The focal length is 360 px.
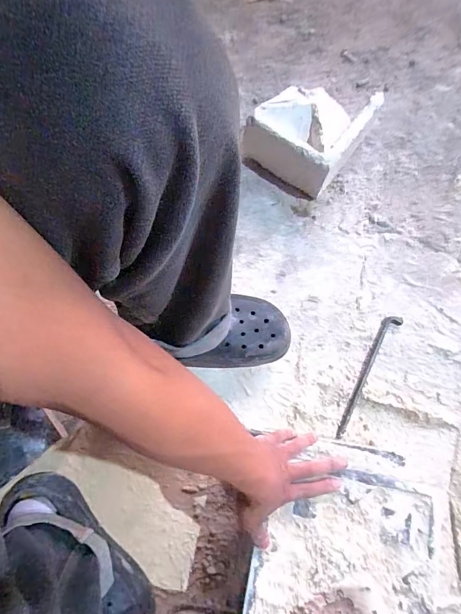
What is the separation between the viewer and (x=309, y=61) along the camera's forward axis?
81.6 centimetres

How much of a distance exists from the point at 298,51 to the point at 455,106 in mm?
366

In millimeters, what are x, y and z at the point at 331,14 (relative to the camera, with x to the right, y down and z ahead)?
(243, -705, 876)

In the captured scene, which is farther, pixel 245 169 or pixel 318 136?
pixel 245 169

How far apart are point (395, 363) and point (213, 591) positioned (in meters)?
0.46

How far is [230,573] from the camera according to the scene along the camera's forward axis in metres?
0.55

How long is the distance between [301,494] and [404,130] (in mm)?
748

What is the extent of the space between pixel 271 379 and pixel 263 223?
0.963 feet

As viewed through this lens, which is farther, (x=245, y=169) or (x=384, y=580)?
(x=245, y=169)

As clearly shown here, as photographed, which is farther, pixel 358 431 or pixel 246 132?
pixel 246 132

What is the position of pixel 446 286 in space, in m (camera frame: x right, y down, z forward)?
(0.402, -0.038, 0.679)

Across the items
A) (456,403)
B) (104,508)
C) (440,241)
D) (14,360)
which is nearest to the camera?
(14,360)

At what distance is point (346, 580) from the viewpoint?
43.8 centimetres

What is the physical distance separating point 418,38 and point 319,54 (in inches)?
9.67

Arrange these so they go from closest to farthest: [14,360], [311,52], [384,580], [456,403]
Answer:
1. [14,360]
2. [384,580]
3. [456,403]
4. [311,52]

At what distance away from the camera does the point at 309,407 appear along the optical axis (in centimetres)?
61.2

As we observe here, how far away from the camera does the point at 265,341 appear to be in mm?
561

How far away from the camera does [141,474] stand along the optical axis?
575 mm

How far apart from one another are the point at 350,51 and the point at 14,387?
98.3 cm

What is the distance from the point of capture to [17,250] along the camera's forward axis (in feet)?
0.50

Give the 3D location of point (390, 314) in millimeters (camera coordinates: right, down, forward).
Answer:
(288, 14, 655)

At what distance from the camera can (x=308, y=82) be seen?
80.9cm

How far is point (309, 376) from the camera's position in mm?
626
